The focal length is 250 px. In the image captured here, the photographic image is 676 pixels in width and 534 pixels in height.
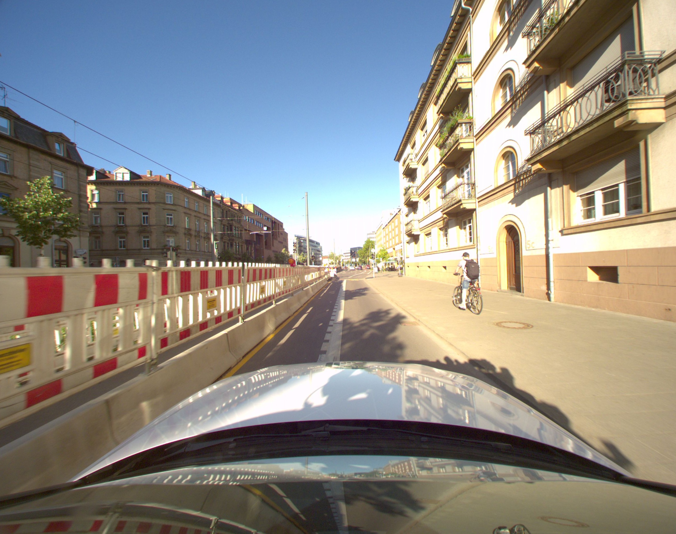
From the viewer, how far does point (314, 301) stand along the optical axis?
11080 mm

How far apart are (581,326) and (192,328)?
7.19m

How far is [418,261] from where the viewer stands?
25.4 metres

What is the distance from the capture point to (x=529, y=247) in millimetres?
9560

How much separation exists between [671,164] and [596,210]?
6.37 feet

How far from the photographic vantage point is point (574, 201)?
7753mm

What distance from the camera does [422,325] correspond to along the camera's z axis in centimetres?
647

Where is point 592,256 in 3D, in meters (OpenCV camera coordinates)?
(7.01, -0.25, 7.11)

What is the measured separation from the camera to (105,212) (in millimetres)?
40000

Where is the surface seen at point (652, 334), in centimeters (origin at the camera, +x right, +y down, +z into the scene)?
(560, 122, 458)

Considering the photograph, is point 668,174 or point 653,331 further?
point 668,174

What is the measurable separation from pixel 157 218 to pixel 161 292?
48121mm

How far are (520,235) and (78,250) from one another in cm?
3865

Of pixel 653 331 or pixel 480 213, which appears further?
pixel 480 213

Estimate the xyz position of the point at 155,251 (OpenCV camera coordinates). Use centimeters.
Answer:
(-3023, -228, 4090)

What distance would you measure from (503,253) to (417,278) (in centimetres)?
1119

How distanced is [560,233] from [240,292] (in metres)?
9.71

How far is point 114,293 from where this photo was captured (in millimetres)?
2148

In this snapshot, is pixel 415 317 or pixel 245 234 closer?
pixel 415 317

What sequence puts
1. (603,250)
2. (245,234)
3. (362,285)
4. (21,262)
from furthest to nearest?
(245,234) > (21,262) > (362,285) > (603,250)

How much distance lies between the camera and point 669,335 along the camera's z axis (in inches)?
174

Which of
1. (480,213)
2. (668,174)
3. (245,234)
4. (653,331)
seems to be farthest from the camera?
(245,234)

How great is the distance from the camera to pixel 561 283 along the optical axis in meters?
8.20
